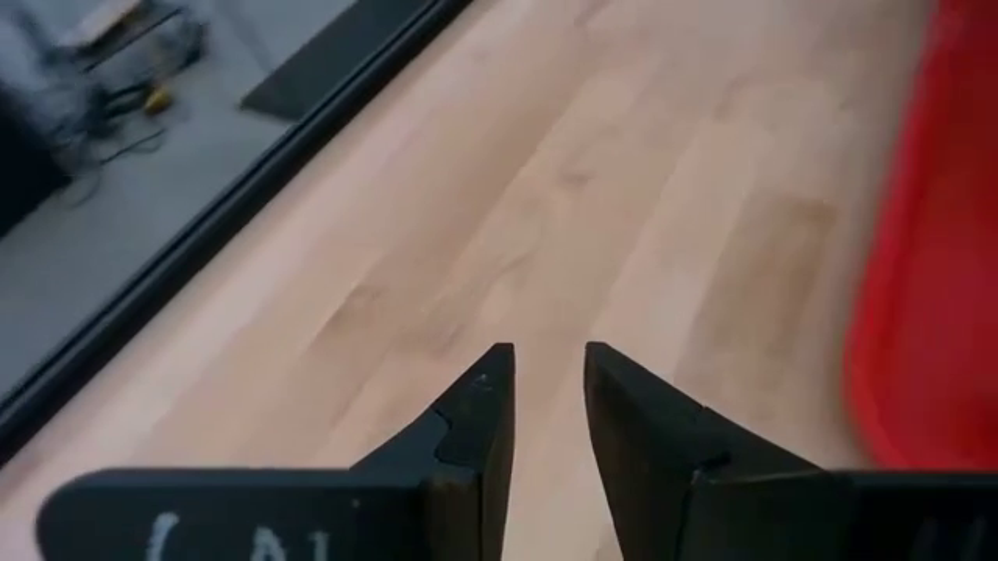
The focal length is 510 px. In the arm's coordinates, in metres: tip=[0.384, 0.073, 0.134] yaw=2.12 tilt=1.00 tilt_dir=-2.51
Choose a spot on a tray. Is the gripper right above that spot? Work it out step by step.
Tray: pixel (936, 281)
Where the gripper would land: (569, 518)
Offset right in the image ≈ 0.194 m
Offset up in the image ≈ 0.104 m
Image right, in the arm's axes = (cos(yaw), sin(yaw)) = (cos(2.12), sin(2.12)) = (-0.522, 0.853)
Image up, in the arm's axes = (-sin(yaw), cos(yaw)) = (-0.853, -0.522)
Move = offset right × image right + offset up × image up = 0.194 × (-0.522, 0.853) + 0.104 × (-0.853, -0.522) = (-0.190, 0.111) m
Target = tip + move = (0.384, 0.073) + (-0.190, 0.111) = (0.194, 0.184) m
Length of the move = √((-0.190)² + 0.111²) = 0.220 m
Lined up (within 0.02 m)? 0.220 ≥ 0.02, so no
